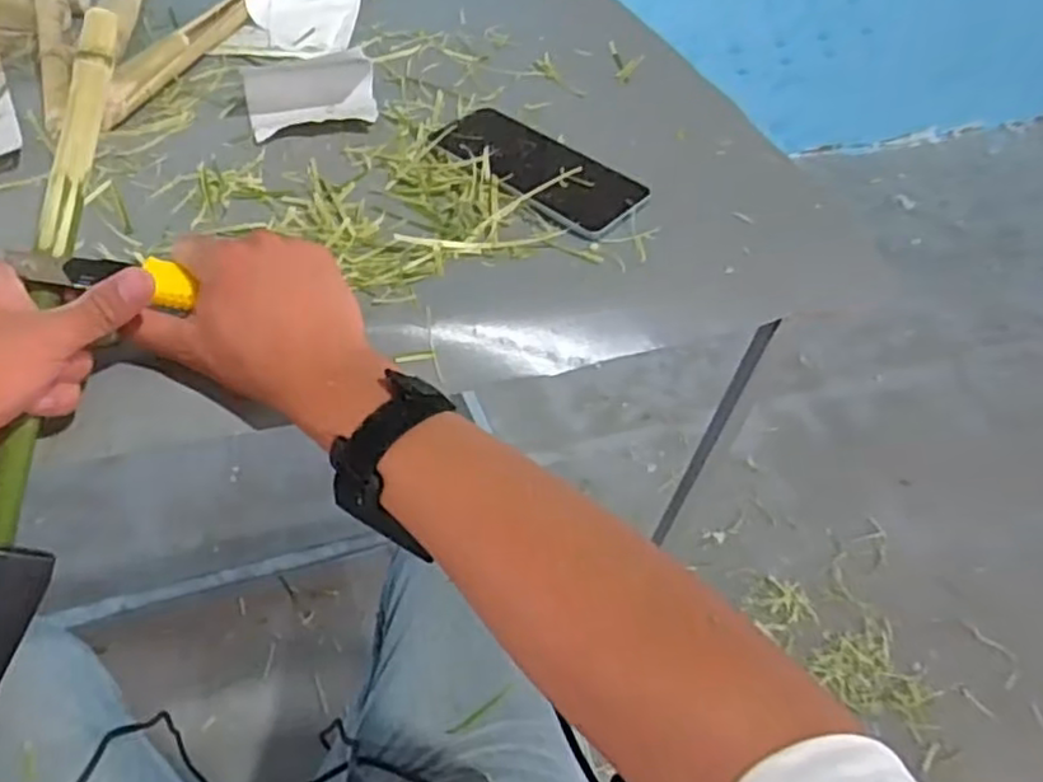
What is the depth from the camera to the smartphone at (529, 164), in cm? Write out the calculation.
Edges: (447, 126), (626, 216)
True span across the view: about 14.7 cm
Span in the image = sqrt((626 - 447)^2 + (216 - 126)^2) = 200 px
Focal length: about 800 px
Depth = focal length * true span / span in the image = 800 * 14.7 / 200 = 58.8 cm
